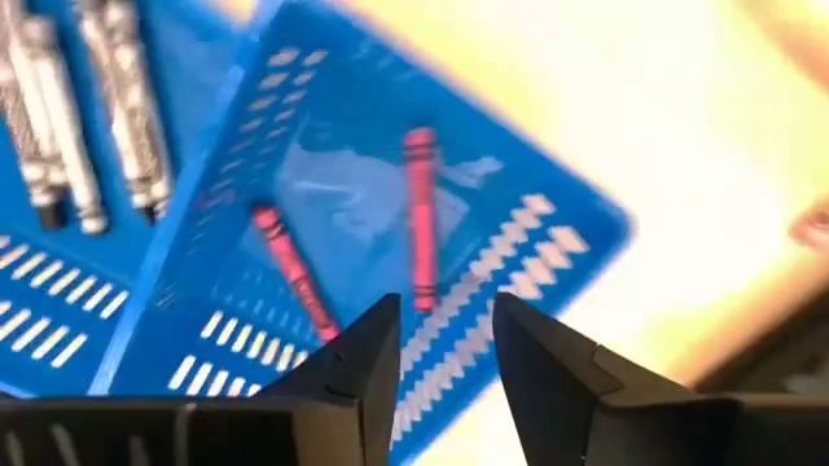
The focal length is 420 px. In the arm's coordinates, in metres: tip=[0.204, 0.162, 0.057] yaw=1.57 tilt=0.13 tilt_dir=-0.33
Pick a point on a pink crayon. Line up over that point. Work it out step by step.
Pink crayon: at (419, 141)
Spot straight below the gripper: (445, 204)
Gap right in the picture ≈ -0.011 m
Gap up in the picture ≈ 0.026 m
Picture right, in the arm's axes = (cos(yaw), sin(yaw)) = (cos(1.57), sin(1.57)) = (0.001, 1.000)
Picture up, in the arm's axes = (-sin(yaw), cos(yaw)) = (-1.000, 0.001)
Move = gap right × picture right + gap up × picture up = -0.011 × (0.001, 1.000) + 0.026 × (-1.000, 0.001) = (-0.026, -0.011) m
New position = tip + move = (0.204, 0.162) + (-0.026, -0.011) = (0.178, 0.151) m
Length of the move = √((-0.026)² + (-0.011)²) = 0.028 m
Lined up already (within 0.02 m)? 0.028 ≥ 0.02, so no
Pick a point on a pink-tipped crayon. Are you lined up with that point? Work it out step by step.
Pink-tipped crayon: at (268, 224)
Spot straight below the gripper: (445, 204)
Gap right in the picture ≈ -0.071 m
Gap up in the picture ≈ -0.007 m
Picture right, in the arm's axes = (cos(yaw), sin(yaw)) = (cos(1.57), sin(1.57)) = (0.001, 1.000)
Picture up, in the arm's axes = (-sin(yaw), cos(yaw)) = (-1.000, 0.001)
Move = gap right × picture right + gap up × picture up = -0.071 × (0.001, 1.000) + (-0.007) × (-1.000, 0.001) = (0.007, -0.071) m
New position = tip + move = (0.204, 0.162) + (0.007, -0.071) = (0.211, 0.091) m
Length of the move = √(0.007² + (-0.071)²) = 0.071 m
Lined up (within 0.02 m)? 0.071 ≥ 0.02, so no
